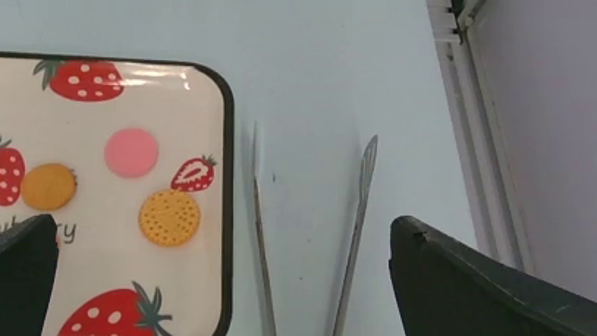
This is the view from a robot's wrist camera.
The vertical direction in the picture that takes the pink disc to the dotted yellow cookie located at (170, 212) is down.
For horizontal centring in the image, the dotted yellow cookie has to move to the right.
